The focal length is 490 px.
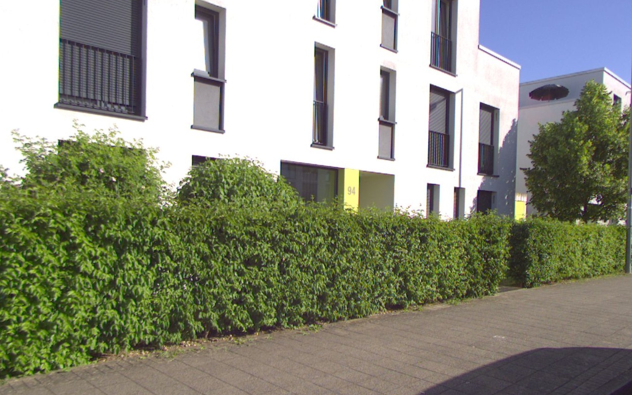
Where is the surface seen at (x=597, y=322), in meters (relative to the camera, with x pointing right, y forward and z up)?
(4.10, 7.29, -1.76)

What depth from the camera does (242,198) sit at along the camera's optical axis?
22.0 ft

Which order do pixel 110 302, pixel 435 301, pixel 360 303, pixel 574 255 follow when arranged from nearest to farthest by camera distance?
pixel 110 302 < pixel 360 303 < pixel 435 301 < pixel 574 255

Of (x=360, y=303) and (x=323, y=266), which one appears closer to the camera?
(x=323, y=266)

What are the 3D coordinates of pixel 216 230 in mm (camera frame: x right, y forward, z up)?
(-1096, 5323, -350)

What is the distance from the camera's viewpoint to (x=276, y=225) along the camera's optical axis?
226 inches

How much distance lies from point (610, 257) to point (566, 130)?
5.12 metres

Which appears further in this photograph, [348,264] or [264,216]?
[348,264]

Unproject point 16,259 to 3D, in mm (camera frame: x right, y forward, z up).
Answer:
(-2483, 3907, -492)

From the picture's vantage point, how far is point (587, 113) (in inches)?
722

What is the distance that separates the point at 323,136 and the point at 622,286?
7587mm

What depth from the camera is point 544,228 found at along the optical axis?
11.4 metres

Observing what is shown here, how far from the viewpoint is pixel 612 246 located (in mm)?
14888

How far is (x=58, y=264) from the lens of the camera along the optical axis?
4.12m

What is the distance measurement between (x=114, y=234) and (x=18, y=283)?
2.94 feet

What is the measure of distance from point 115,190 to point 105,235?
1.49 feet

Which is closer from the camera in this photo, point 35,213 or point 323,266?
point 35,213

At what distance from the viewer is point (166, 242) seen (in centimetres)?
489

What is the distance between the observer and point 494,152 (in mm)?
17902

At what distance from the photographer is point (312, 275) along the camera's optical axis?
20.6 feet

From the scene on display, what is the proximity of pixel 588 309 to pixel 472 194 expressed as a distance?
8.34 meters

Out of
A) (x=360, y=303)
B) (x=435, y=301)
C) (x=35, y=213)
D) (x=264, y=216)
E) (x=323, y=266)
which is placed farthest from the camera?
(x=435, y=301)

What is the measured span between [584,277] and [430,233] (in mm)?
7064
